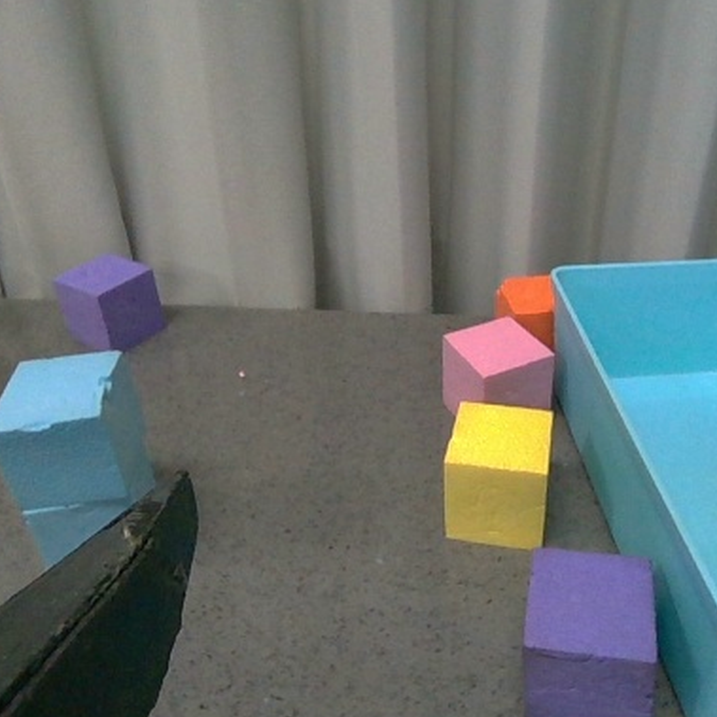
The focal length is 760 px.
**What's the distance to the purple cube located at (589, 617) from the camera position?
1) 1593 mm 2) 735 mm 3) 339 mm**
3) 339 mm

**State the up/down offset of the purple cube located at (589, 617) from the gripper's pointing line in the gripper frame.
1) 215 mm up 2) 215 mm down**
2) 215 mm down

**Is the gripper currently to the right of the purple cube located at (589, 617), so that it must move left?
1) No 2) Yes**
1) No

